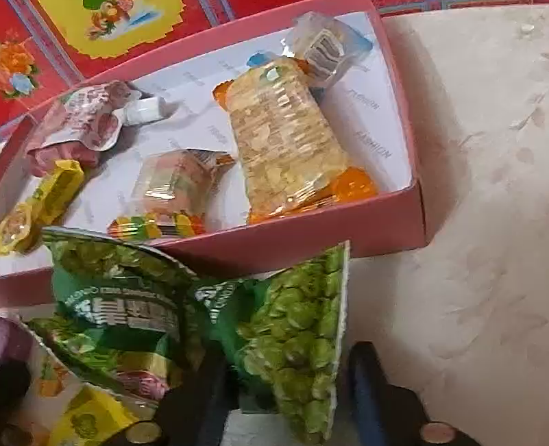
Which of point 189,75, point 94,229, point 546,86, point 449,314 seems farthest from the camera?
point 189,75

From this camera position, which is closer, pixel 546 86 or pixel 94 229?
pixel 546 86

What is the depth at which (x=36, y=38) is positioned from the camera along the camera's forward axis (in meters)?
0.290

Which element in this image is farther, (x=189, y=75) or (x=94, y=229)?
(x=189, y=75)

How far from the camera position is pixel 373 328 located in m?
0.131

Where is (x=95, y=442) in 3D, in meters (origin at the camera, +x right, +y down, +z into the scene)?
(-0.063, 0.074, 0.121)

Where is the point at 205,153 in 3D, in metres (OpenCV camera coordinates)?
(-0.032, -0.032, 0.192)

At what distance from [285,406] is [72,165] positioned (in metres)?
0.214

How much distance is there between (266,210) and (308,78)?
9.0cm

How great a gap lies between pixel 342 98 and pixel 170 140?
102 millimetres

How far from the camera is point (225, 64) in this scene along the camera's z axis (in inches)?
10.55

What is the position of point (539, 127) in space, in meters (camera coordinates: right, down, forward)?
(0.114, -0.043, 0.154)

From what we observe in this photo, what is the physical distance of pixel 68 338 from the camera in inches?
4.02

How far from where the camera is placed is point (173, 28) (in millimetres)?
285

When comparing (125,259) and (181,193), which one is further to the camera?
(181,193)

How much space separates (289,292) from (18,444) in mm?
138

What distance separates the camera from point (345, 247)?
0.122m

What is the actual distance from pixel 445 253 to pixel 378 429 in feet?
0.262

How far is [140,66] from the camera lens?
27.5 cm

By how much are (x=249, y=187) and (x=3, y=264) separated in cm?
18.5

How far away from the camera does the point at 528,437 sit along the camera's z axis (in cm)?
9.1

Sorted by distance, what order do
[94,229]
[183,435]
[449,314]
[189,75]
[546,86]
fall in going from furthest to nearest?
[189,75]
[94,229]
[546,86]
[449,314]
[183,435]

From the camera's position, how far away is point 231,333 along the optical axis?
4.37 inches
